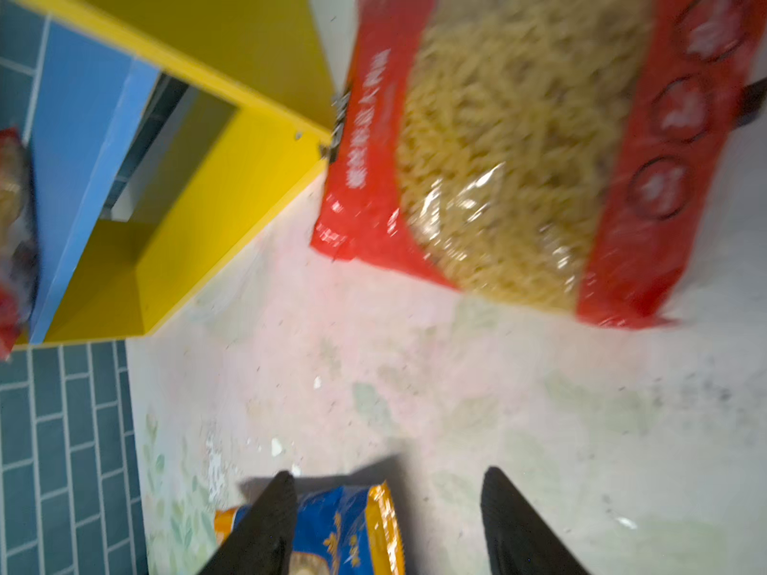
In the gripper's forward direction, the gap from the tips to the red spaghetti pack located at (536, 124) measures 10 centimeters.
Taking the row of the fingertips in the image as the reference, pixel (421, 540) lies below it.
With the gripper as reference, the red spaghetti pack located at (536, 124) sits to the right.
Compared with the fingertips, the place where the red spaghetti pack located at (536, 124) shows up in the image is higher.
